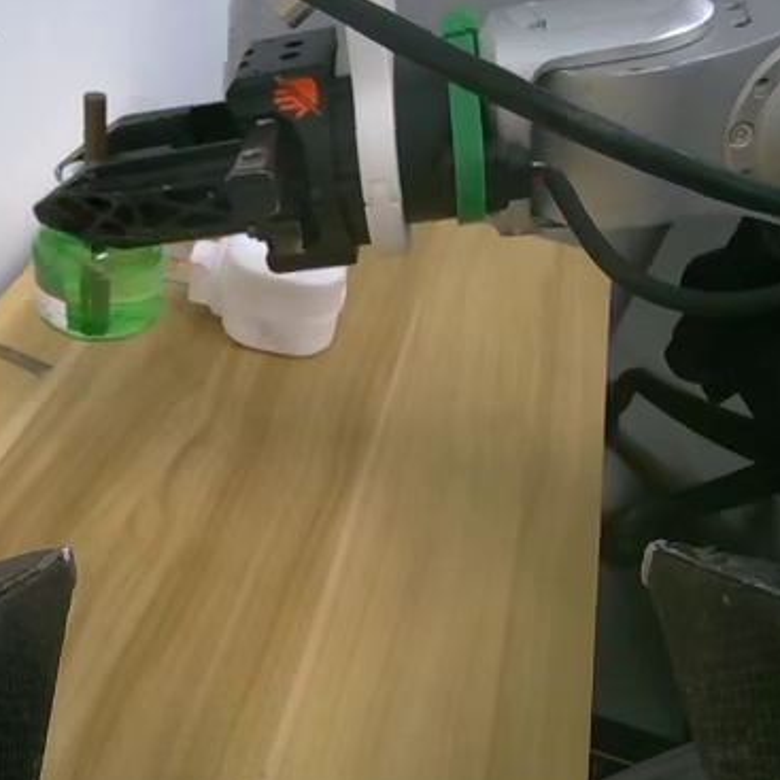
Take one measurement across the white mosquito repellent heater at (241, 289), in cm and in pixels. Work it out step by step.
Actual span ≈ 7.8 cm
Edges: (187, 273), (335, 319)
Span in pixels = sqrt((335 - 187)^2 + (319 - 273)^2) = 155 px
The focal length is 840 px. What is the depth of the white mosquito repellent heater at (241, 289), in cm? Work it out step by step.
Depth = focal length * actual span / span in pixels = 840 * 7.8 / 155 = 42.3 cm
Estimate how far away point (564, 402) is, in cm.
39.4
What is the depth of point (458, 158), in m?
0.222
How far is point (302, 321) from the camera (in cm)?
39.9
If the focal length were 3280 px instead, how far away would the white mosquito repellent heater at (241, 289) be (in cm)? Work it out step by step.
Depth = focal length * actual span / span in pixels = 3280 * 7.8 / 155 = 165.1 cm
